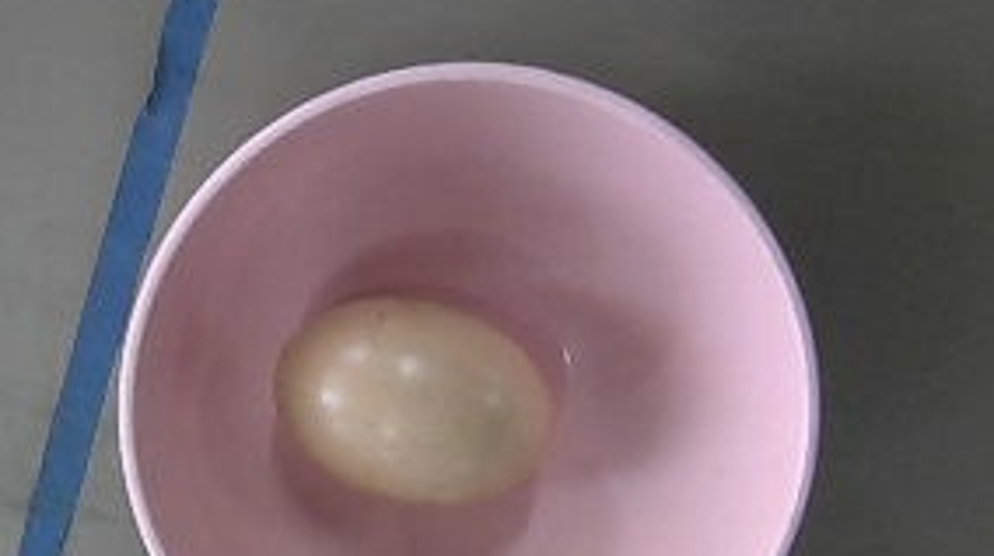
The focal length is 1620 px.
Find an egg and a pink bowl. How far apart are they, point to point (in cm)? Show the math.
Egg: pixel (407, 393), depth ≈ 33.3 cm
Pink bowl: pixel (516, 194), depth ≈ 33.9 cm
Offset in the image plane ≈ 4.8 cm
Depth offset = 33.9 - 33.3 = 0.6 cm
Straight-line distance = sqrt(offset in the image plane^2 + depth offset^2) = sqrt(4.8^2 + 0.6^2) = 4.8 cm
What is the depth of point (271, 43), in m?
0.361
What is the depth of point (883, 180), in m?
0.360
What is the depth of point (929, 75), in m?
0.357
